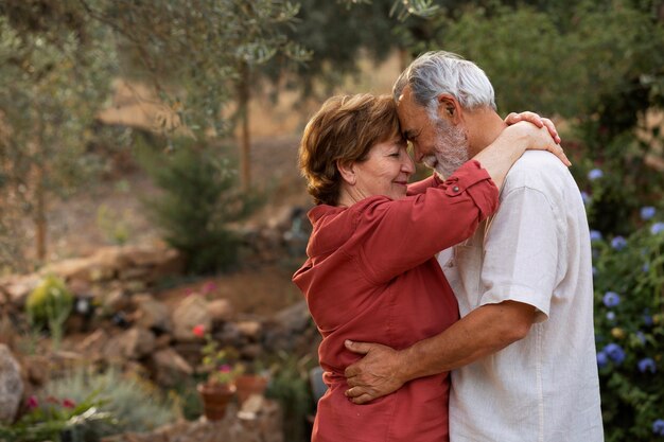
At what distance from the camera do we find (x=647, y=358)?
14.9 ft

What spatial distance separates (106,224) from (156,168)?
1629 mm

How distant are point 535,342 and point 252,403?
13.9 ft

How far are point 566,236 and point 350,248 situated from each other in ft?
1.85

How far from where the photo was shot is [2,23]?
14.3 feet

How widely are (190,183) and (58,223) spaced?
1.83 m

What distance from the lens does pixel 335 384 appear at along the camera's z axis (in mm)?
2539

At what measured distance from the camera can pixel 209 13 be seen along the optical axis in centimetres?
367

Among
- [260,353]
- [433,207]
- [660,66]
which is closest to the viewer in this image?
[433,207]

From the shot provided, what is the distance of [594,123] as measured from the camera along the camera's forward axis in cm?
693

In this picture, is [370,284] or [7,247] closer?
[370,284]

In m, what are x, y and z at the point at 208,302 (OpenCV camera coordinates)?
(-1.21, 0.80, 8.83)

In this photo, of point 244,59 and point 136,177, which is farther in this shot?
point 136,177

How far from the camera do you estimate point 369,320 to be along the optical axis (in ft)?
7.89

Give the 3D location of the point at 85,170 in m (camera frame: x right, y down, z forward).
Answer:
(-2.26, -0.47, 8.24)

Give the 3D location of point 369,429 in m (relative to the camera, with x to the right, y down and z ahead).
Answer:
(0.10, 0.56, 2.41)

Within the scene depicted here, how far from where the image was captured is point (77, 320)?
343 inches

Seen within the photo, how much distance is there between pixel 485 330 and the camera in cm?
228

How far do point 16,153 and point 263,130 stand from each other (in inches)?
501

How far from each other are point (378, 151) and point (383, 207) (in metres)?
0.23

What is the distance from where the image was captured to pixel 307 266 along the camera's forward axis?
254 centimetres

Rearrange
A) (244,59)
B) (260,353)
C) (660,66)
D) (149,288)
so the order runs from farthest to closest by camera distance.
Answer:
(149,288), (260,353), (660,66), (244,59)

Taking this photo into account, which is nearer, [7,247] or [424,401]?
[424,401]
